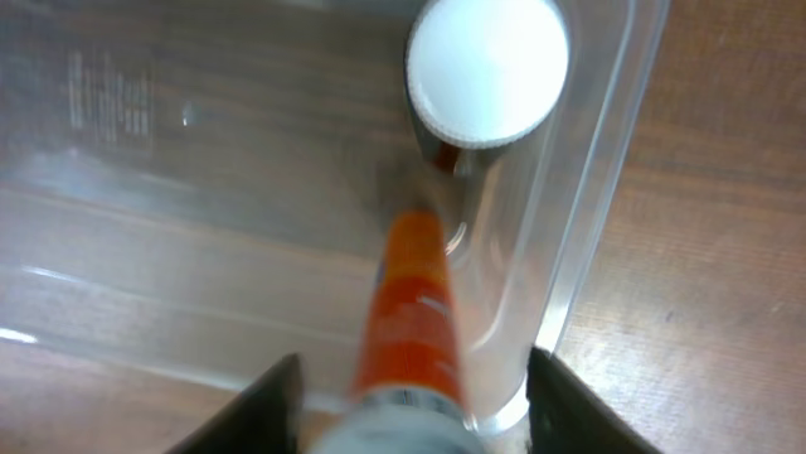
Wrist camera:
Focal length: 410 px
Gripper needs to go left or right to reach the container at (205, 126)? Answer: left
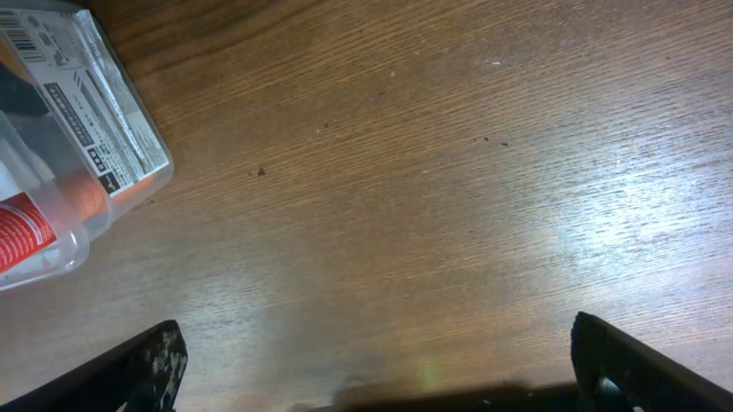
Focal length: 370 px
Gripper needs to go left or right to reach the container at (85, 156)? Answer: left
